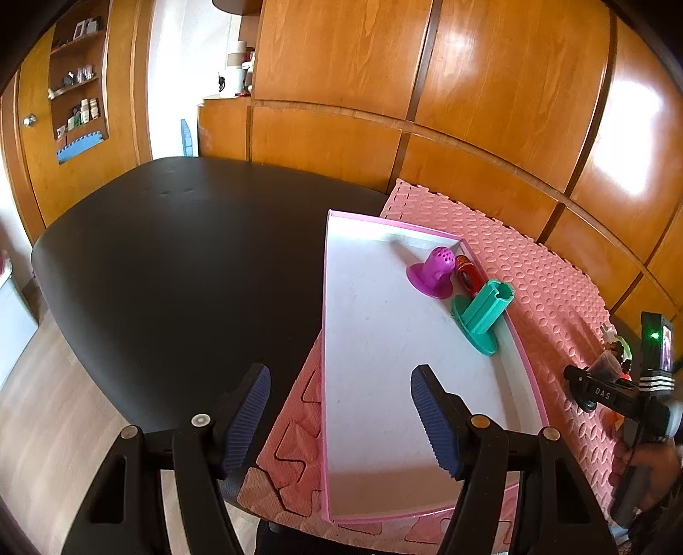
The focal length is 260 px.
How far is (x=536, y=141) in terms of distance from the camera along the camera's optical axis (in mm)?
347

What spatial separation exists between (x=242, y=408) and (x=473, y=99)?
1.906 feet

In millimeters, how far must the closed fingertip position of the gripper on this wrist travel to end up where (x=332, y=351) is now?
77

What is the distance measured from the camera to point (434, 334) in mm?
238

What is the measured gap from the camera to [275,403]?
190 millimetres

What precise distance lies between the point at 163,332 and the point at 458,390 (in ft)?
0.941

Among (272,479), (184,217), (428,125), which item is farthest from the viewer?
(428,125)

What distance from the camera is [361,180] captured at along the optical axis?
1.848ft

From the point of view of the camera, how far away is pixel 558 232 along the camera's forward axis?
0.444 metres

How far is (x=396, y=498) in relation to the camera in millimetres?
133

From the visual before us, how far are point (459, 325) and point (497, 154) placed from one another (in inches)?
16.10

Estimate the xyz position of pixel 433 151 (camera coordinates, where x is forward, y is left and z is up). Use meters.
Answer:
(0.460, -0.195, 0.305)

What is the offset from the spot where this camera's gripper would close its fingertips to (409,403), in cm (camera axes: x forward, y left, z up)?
(5.5, -5.4, -4.6)

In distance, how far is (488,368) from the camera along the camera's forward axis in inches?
8.68

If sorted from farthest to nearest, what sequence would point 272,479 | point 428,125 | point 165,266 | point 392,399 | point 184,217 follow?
point 428,125, point 184,217, point 165,266, point 392,399, point 272,479

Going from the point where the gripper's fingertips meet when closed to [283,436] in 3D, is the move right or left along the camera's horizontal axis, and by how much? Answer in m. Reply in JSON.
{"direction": "left", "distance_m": 0.038}

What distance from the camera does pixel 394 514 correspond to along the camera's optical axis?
125 millimetres

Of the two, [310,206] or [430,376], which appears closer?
[430,376]

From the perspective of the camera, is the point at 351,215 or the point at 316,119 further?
the point at 316,119

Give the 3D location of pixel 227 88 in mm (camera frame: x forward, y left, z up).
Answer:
(541, 334, 623)

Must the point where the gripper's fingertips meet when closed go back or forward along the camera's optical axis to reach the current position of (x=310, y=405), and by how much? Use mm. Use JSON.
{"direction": "forward", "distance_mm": 47}

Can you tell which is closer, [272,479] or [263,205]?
[272,479]

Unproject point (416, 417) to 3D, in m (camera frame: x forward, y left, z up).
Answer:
(0.179, -0.058, -0.090)

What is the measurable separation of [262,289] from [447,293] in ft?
0.677

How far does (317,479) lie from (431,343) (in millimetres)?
153

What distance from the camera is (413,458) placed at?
6.11 inches

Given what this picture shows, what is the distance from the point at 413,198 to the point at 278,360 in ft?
1.288
